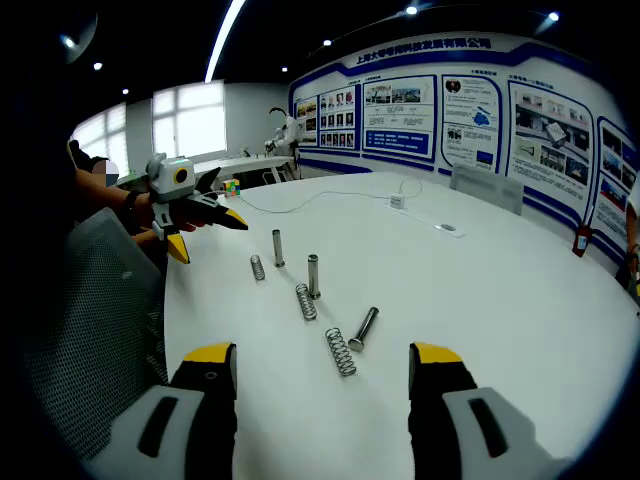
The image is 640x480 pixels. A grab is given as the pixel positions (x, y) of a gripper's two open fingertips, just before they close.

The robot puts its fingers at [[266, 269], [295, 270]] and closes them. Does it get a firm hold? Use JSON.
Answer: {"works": false, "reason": "misses"}

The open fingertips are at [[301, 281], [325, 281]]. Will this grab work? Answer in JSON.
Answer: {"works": true}

